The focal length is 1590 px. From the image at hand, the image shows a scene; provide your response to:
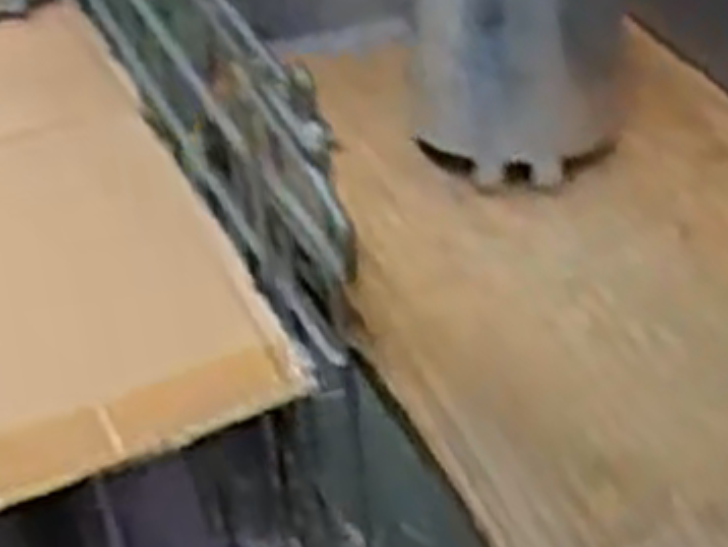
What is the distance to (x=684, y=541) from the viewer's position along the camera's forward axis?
493mm

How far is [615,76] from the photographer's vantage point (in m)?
0.71

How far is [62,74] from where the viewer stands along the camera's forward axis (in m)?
0.78

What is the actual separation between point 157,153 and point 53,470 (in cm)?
22.1

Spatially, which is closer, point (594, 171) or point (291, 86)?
point (291, 86)

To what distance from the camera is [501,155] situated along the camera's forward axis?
65.3cm

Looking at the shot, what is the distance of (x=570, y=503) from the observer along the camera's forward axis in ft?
1.63

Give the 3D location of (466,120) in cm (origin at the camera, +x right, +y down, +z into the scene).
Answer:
(4.2, -6.3, 65.3)

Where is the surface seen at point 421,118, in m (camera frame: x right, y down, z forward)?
(0.025, -0.066, 0.675)

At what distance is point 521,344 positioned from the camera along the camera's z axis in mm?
559

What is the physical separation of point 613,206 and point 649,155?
38mm

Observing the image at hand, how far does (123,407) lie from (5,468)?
47 millimetres

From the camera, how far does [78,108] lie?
0.77 metres

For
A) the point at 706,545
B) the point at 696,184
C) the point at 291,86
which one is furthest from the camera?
the point at 696,184

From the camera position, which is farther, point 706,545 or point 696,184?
point 696,184

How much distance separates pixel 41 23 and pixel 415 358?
12.71 inches

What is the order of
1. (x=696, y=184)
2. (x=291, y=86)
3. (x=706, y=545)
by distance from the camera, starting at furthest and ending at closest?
(x=696, y=184) → (x=291, y=86) → (x=706, y=545)

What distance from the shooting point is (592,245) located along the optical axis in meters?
0.61

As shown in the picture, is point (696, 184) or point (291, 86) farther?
point (696, 184)

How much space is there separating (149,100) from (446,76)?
0.561ft

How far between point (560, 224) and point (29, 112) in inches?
11.42

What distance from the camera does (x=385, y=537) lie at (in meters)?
1.51

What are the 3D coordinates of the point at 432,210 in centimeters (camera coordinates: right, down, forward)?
(2.7, -2.5, 63.5)
